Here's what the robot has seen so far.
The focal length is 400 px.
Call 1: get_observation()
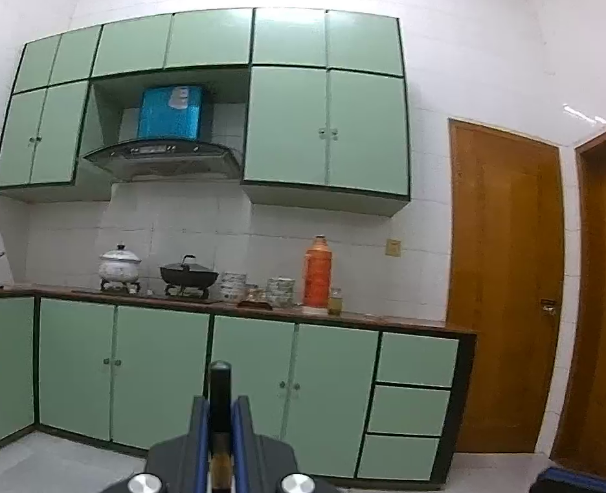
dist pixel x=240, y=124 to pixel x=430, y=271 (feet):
4.6
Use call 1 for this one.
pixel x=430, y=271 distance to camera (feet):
7.3
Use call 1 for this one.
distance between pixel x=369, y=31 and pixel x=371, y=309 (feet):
5.0
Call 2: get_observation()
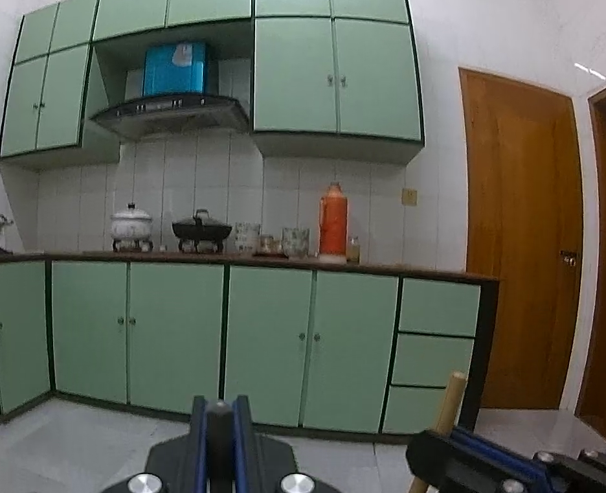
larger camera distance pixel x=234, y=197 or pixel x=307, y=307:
pixel x=234, y=197
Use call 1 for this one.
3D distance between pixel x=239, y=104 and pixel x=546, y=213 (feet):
6.8
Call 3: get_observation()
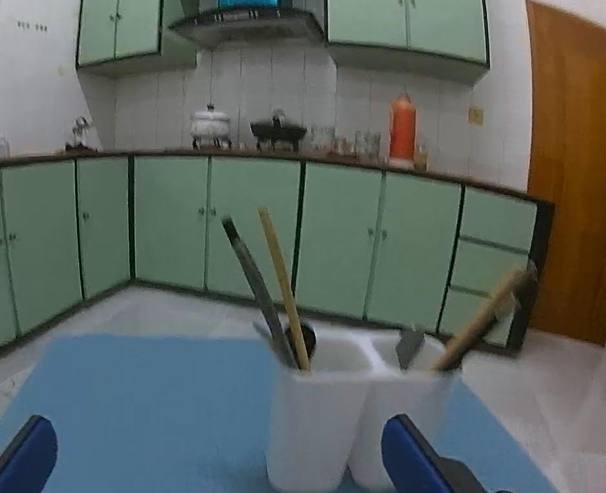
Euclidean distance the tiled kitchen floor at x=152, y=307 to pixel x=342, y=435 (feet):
5.9
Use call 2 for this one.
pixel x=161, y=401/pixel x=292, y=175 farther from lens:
pixel x=292, y=175
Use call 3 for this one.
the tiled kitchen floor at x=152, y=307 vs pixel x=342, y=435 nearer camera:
pixel x=342, y=435
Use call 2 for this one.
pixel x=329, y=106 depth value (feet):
5.7
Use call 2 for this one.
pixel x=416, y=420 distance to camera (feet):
5.3
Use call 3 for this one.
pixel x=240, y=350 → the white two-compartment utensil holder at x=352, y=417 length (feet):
0.9
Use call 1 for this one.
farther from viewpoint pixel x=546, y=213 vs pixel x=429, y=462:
pixel x=546, y=213
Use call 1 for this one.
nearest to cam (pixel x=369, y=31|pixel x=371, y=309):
pixel x=369, y=31
